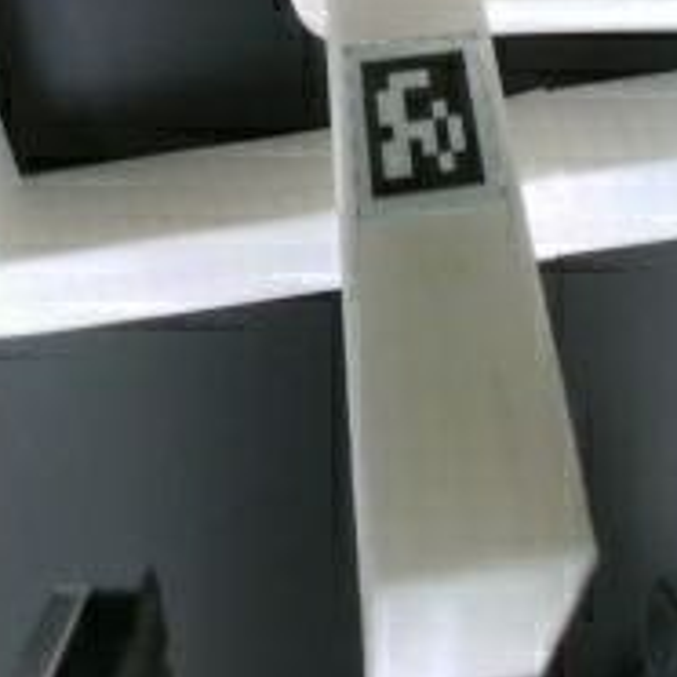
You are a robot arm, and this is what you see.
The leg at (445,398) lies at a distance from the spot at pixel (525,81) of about 15.0 centimeters.
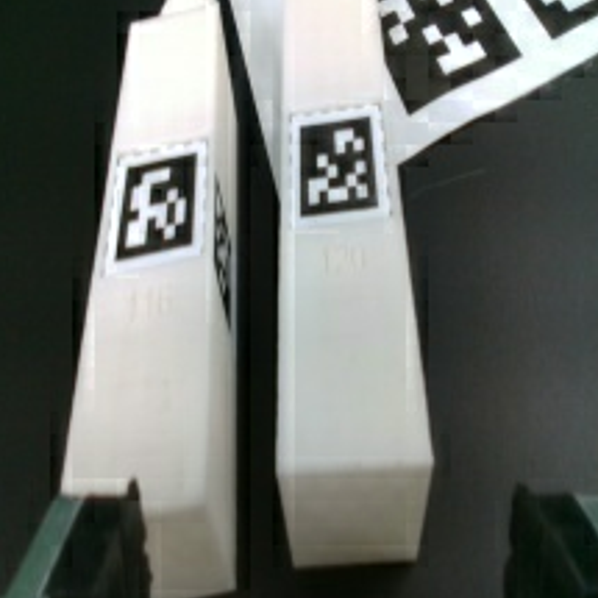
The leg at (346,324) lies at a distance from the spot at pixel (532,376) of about 6.0 centimeters.
